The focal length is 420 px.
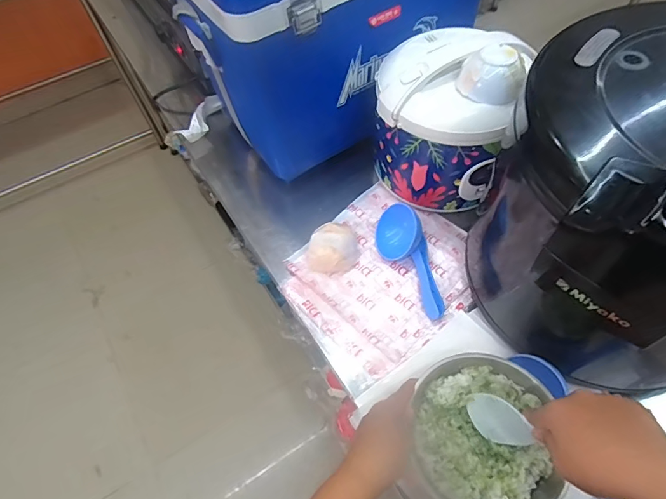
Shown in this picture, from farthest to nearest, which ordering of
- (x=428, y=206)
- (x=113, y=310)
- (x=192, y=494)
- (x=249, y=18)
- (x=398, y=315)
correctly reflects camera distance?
(x=113, y=310) → (x=192, y=494) → (x=428, y=206) → (x=398, y=315) → (x=249, y=18)

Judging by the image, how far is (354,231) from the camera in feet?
2.578

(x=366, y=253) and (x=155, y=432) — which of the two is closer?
(x=366, y=253)

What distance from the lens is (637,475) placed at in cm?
32.0

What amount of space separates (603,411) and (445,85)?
1.583 ft

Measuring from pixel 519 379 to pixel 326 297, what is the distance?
31.7 cm

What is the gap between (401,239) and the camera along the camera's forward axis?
2.394 ft

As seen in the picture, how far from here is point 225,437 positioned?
4.895ft

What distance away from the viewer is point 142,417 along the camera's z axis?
1544 millimetres

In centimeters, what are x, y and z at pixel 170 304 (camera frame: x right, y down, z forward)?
(-69.4, 23.5, 179.4)

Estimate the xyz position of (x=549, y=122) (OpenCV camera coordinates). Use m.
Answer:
(0.210, -0.124, 0.408)

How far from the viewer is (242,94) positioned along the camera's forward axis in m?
0.726

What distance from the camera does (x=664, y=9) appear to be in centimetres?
48.5

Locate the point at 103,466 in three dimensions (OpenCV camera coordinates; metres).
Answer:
(-0.809, 0.766, 1.482)

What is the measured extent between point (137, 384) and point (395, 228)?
1.358 meters

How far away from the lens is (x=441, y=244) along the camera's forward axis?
750mm

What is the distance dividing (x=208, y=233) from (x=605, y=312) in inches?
68.85

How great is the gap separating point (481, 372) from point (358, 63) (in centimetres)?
53.4

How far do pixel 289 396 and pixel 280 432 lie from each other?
0.124 metres

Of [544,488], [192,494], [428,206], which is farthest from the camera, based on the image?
[192,494]

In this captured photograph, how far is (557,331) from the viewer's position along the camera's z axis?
58.7 cm

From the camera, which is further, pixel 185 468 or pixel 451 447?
pixel 185 468

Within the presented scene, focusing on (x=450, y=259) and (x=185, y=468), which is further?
(x=185, y=468)
